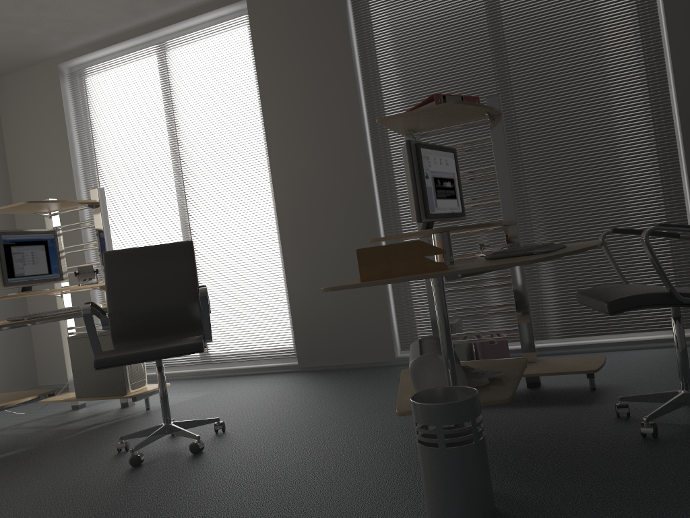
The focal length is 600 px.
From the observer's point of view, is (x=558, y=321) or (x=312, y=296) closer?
(x=558, y=321)

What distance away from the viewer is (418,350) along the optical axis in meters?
2.28

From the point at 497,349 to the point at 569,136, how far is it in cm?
146

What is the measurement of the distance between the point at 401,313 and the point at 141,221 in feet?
8.41

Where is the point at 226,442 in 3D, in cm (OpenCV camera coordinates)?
(-59, 91, 297)

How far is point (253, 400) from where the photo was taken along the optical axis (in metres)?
3.83

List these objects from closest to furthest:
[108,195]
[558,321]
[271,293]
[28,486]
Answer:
[28,486]
[558,321]
[271,293]
[108,195]

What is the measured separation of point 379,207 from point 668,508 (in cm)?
307

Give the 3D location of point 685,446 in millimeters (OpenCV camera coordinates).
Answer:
(1197, 657, 2099)

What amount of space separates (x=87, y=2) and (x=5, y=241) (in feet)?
6.38

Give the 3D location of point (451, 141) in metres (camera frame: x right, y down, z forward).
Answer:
(0.75, -0.82, 4.19)

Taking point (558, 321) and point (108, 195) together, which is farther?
point (108, 195)

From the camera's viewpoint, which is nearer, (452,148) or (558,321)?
(452,148)

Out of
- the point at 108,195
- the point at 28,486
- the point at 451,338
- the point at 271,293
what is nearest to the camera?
the point at 451,338

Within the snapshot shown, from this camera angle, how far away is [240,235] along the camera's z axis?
4.86m

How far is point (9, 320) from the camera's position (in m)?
3.43

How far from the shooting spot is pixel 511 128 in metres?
4.03

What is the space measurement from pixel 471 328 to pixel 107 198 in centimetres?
351

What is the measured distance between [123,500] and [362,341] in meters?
2.34

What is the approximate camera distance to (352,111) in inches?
172

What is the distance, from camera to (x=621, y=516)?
1665 millimetres

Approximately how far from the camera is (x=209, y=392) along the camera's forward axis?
4.31 metres

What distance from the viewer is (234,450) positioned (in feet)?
9.25
